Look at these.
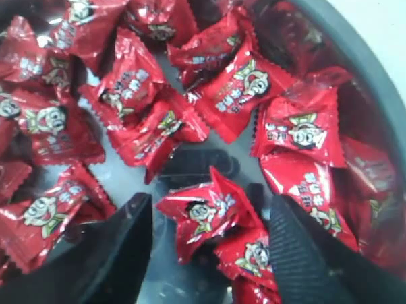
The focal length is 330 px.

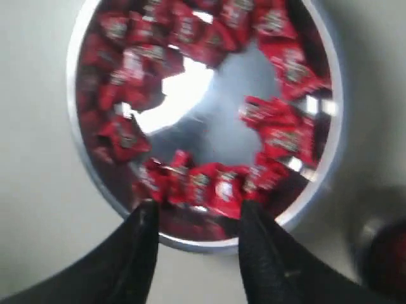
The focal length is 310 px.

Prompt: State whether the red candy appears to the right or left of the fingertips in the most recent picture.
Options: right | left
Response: left

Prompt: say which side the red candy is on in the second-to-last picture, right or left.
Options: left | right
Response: left

